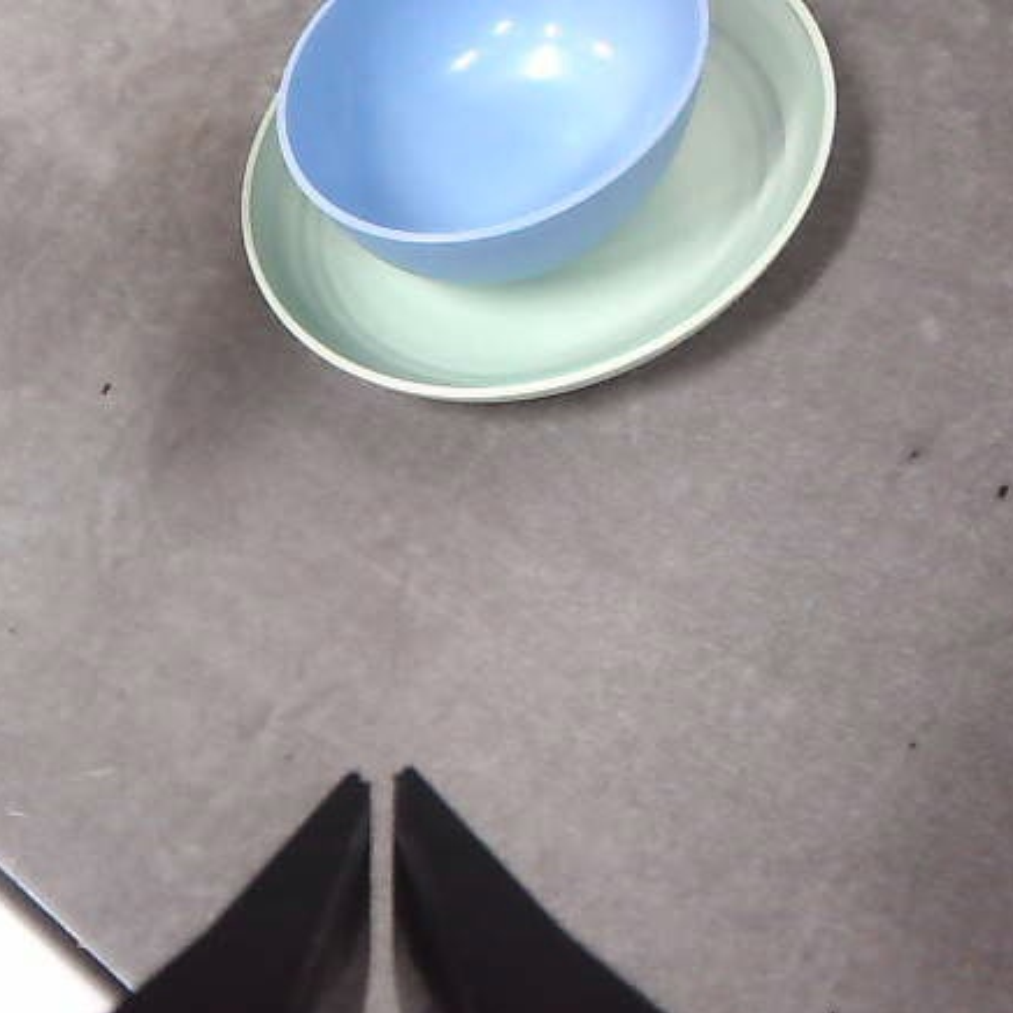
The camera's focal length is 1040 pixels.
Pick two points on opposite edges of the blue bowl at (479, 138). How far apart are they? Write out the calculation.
True size ≈ 12.3 cm
Opposite edges: (279, 141), (677, 141)
Size in the image = 677 - 279 = 398 px
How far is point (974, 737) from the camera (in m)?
0.268
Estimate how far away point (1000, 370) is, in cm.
30.1
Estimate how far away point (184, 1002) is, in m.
0.076
